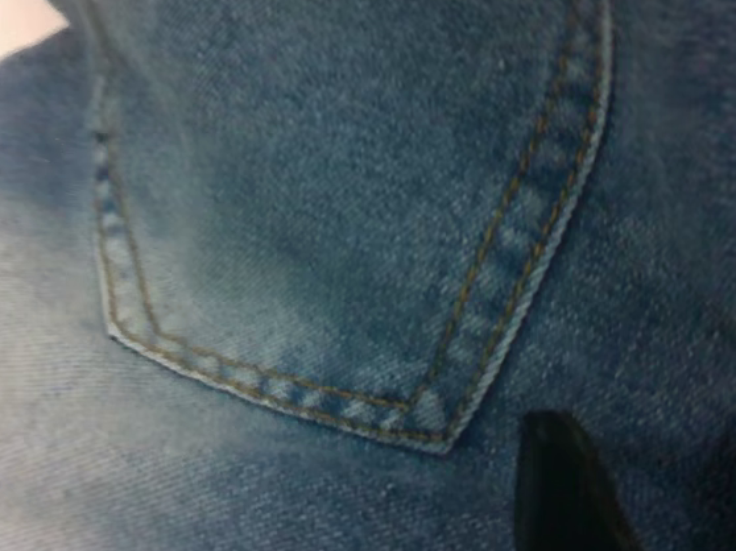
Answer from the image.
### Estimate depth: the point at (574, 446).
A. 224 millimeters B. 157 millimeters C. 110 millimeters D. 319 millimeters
C

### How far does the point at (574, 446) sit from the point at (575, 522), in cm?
1.9 centimeters

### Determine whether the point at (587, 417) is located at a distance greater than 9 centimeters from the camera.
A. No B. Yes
B

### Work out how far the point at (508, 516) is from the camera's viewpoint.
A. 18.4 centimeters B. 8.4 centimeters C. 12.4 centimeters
C

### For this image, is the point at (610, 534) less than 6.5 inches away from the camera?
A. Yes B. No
A

